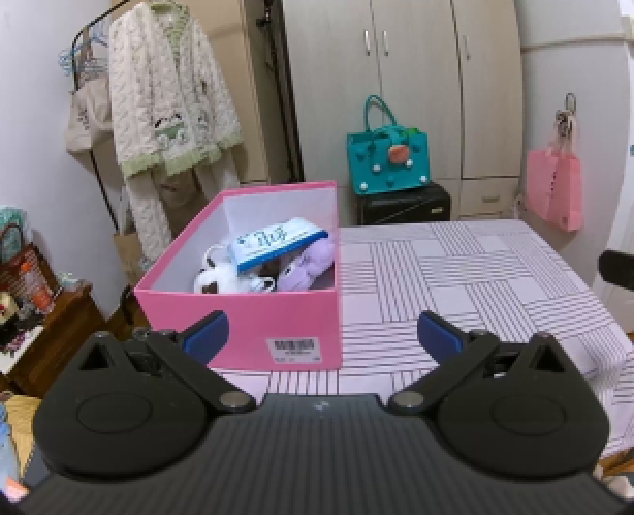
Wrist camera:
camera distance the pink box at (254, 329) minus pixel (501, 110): -78cm.
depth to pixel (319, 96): 104cm.
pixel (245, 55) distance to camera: 104cm.
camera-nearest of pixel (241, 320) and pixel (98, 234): Pixel (241, 320).
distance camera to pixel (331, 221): 51cm.
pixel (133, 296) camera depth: 137cm.
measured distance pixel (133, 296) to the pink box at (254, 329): 148cm.
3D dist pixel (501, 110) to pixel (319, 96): 81cm.
